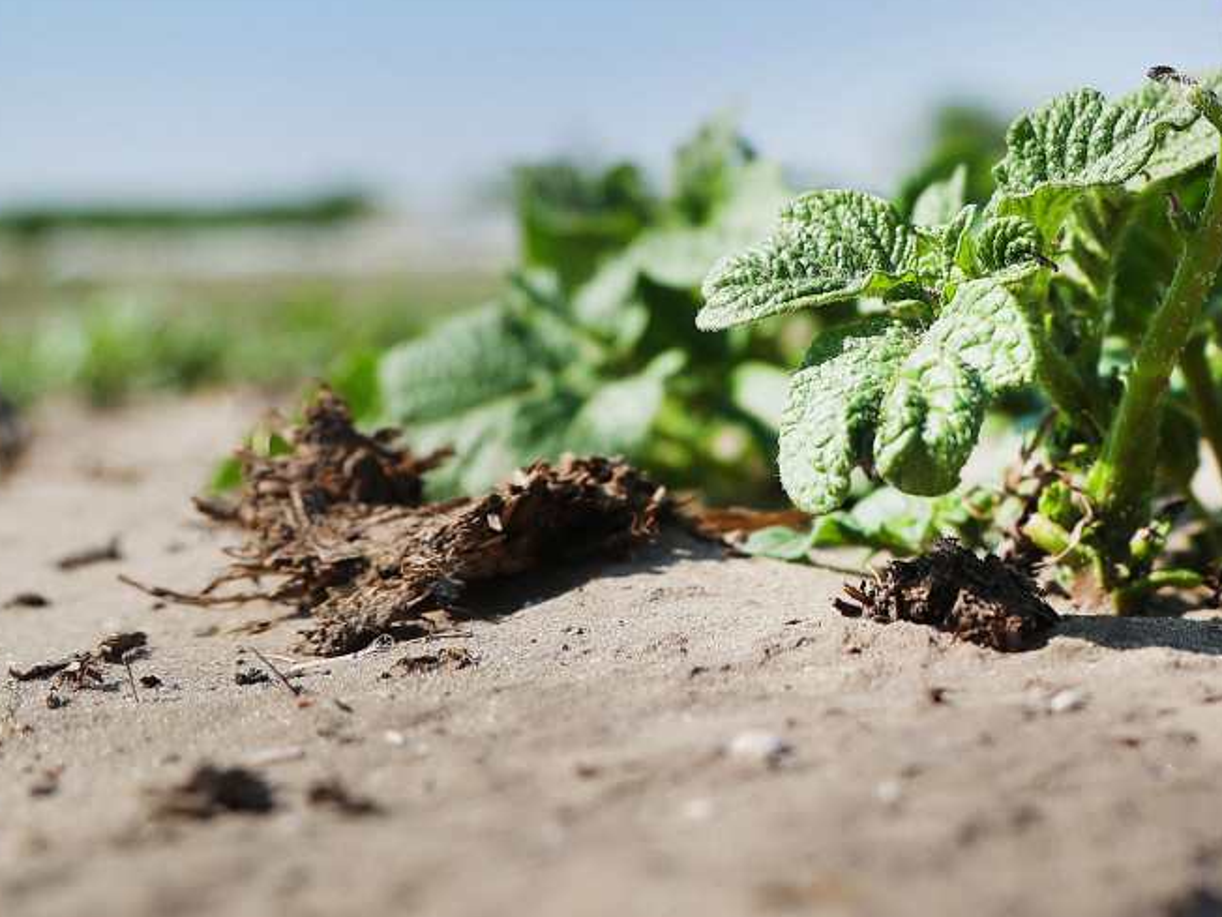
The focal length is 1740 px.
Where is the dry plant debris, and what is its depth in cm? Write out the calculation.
Pixel: (400, 539)
Endpoints: (207, 512), (670, 512)
Apparent size = 670 - 207 = 463 px
Real size ≈ 8.1 cm
Distance = focal length × real size / apparent size = 1740 × 8.1 / 463 = 30.4 cm
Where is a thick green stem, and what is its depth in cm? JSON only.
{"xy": [1185, 285], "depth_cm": 26.0}
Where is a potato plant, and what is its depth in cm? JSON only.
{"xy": [1202, 379], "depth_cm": 30.3}
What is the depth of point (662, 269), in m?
0.378
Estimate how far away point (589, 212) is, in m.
0.438
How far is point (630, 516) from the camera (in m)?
0.313
